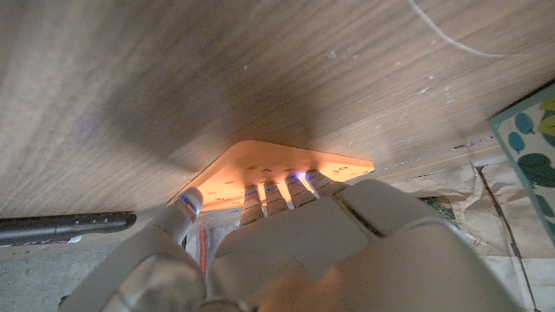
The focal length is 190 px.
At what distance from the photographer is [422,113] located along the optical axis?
0.581 ft

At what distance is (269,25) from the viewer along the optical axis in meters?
0.08

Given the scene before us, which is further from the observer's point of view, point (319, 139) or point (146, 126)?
point (319, 139)

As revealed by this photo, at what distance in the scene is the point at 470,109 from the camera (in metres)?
0.19

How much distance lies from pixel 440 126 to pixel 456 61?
0.13 meters

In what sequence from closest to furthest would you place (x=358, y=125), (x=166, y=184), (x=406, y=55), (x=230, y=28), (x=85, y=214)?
1. (x=230, y=28)
2. (x=406, y=55)
3. (x=358, y=125)
4. (x=166, y=184)
5. (x=85, y=214)

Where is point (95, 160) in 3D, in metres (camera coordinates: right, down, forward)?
(-0.133, 0.000, 0.145)

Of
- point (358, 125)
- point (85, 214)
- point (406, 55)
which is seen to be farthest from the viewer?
point (85, 214)

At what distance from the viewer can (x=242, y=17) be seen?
0.07 m

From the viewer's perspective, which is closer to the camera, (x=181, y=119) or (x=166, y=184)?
(x=181, y=119)

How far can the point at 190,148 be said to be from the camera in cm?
15.1

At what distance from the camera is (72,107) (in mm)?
96

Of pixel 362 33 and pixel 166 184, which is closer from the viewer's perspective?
pixel 362 33

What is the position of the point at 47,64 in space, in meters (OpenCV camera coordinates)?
(-0.087, -0.034, 0.075)

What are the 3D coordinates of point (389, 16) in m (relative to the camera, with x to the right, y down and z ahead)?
(0.050, -0.057, 0.083)

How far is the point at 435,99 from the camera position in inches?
6.17

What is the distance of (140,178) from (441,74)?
25.9 centimetres

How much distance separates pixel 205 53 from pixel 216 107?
35 millimetres

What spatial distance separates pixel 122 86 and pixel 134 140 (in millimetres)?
51

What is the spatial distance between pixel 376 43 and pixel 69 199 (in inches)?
12.07

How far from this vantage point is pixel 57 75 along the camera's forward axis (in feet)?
0.26

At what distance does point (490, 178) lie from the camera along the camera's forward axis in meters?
0.54

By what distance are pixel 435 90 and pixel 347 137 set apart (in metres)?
0.07
